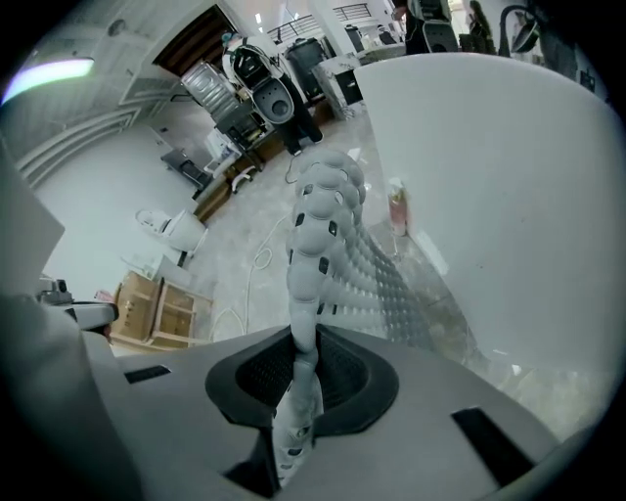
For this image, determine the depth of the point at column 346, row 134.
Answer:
~1.34 meters
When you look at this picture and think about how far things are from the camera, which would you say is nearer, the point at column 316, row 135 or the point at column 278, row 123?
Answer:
The point at column 278, row 123
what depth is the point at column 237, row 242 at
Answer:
~1.27 meters
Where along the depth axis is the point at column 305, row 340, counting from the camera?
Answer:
~0.09 meters
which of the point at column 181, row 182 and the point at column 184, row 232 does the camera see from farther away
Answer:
The point at column 181, row 182
